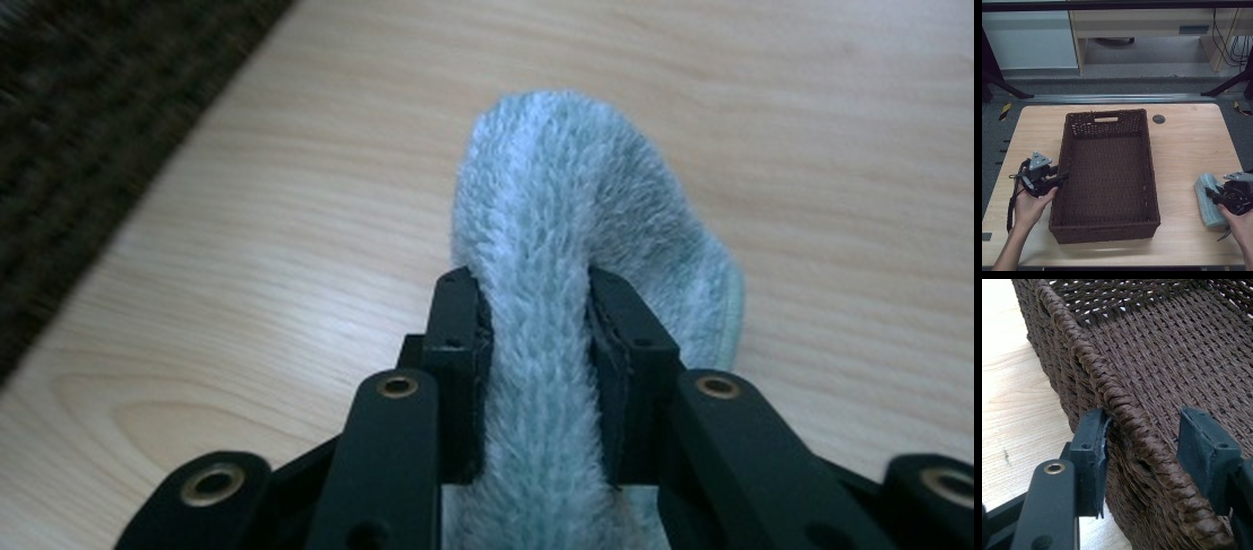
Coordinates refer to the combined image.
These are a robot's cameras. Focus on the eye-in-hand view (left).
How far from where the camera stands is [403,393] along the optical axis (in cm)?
7.0

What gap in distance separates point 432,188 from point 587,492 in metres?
0.14

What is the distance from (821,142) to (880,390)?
91mm

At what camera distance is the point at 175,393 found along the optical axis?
0.16m

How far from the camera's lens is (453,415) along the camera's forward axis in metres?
0.07

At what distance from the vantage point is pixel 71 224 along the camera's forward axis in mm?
177

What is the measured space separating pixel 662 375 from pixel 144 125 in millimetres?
214

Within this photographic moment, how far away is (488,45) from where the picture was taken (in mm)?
225

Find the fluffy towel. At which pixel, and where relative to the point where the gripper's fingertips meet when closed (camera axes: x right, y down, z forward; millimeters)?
[551, 344], offset (2, 5, -30)

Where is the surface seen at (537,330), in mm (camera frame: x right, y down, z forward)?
(9, 9, 83)

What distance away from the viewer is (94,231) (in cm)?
18.6

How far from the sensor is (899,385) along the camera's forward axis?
14.1 cm

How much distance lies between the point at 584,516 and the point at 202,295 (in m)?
0.16

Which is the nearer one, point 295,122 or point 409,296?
point 409,296

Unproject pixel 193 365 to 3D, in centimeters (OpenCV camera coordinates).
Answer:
(-9.8, 3.1, 16.7)

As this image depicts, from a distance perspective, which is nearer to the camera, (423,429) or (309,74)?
(423,429)

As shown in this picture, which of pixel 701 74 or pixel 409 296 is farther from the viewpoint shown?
pixel 701 74

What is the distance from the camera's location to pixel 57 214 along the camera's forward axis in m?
0.17
